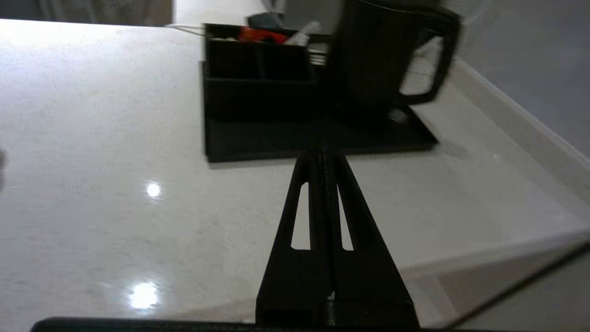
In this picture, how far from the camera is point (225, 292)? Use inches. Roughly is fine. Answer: Roughly 11 inches.
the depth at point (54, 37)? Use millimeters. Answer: Roughly 556 millimeters.
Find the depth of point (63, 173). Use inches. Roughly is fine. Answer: Roughly 14 inches.
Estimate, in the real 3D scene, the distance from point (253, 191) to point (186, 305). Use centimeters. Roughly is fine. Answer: Roughly 15 centimeters.
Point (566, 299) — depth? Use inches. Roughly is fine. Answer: Roughly 19 inches.
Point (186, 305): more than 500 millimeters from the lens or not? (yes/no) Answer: No.
